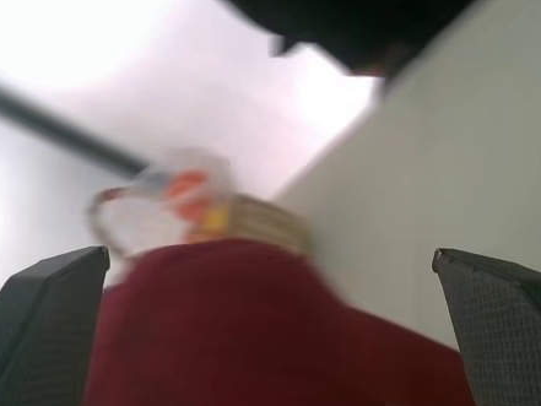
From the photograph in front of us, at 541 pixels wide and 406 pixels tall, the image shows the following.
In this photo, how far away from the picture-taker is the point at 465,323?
0.09 meters

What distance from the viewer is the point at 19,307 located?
0.07 meters

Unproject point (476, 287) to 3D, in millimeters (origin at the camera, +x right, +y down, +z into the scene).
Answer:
(37, 15, 90)

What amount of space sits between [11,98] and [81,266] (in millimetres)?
888

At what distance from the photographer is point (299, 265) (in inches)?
5.43

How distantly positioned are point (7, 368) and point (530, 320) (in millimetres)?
75

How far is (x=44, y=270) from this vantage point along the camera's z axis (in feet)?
0.26

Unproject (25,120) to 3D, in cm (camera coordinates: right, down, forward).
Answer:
(-43.9, -14.8, 83.6)

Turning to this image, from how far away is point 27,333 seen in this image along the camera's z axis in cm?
6.3

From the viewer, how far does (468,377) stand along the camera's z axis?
94mm

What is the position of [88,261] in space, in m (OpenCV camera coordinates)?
(-0.035, 0.011, 0.090)

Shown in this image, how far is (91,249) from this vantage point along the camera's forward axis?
3.82 inches

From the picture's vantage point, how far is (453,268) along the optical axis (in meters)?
0.10

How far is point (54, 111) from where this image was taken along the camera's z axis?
856 millimetres
